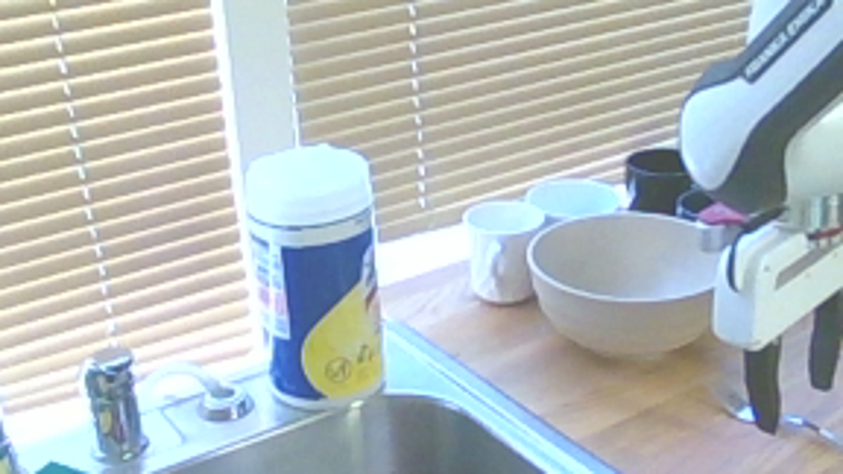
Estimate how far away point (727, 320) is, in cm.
83.1
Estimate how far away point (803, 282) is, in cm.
86.0
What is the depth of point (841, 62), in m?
0.604
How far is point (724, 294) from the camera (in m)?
0.828
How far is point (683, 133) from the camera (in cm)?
74.0
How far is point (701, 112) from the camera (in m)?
0.721
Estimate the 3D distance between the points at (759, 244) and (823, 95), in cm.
21.7
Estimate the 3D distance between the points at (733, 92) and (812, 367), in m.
0.363
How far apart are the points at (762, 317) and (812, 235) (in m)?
0.076
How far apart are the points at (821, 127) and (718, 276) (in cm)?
16.3
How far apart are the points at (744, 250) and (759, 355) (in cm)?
9.9
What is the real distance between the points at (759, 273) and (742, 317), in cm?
3.5
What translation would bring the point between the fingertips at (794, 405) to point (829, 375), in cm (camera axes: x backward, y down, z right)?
-1.4, -2.2, 3.4
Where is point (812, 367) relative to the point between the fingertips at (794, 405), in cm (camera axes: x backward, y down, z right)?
-2.3, -2.8, 2.3
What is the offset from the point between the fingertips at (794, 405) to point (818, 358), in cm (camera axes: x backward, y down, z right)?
-1.6, -3.6, 2.5
